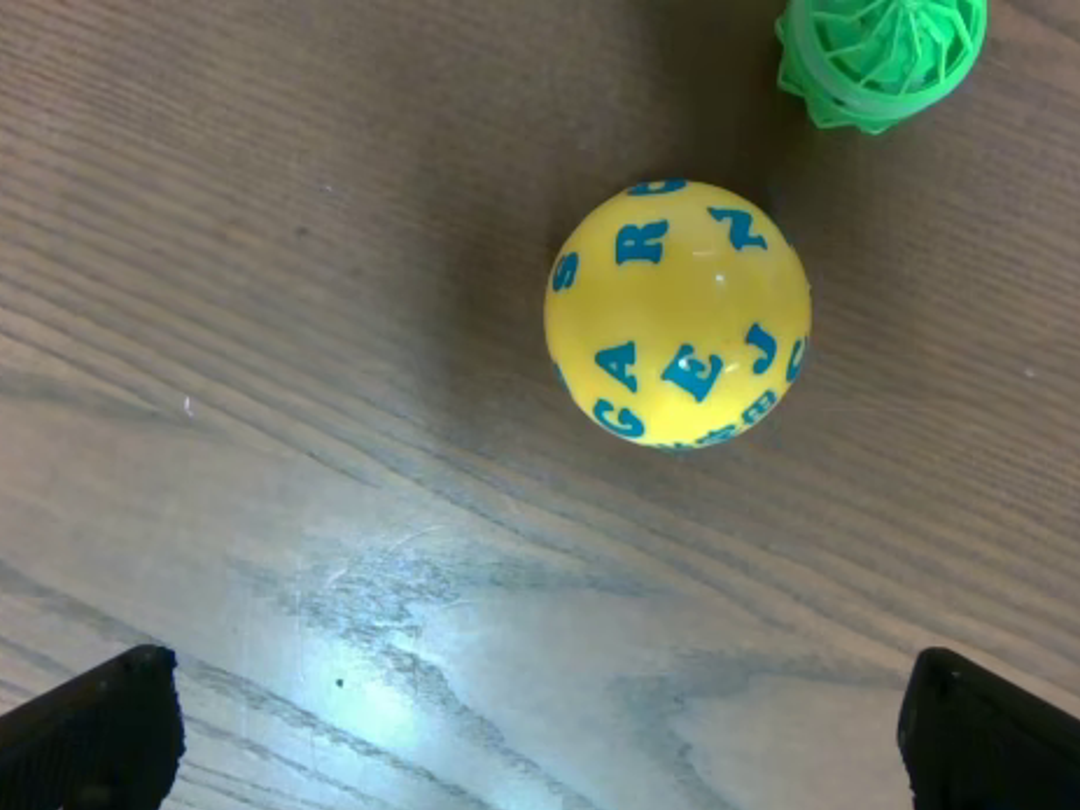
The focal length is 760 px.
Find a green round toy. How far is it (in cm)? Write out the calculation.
Position in the image: (880, 54)
Opposite edges: (782, 66), (971, 66)
Size in pixels = 971 - 782 = 189 px
Physical size ≈ 4.8 cm
Depth = focal length * physical size / size in pixels = 760 * 4.8 / 189 = 19.3 cm
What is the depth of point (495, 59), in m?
0.222
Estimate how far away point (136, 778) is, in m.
0.087
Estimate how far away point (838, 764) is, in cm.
23.2
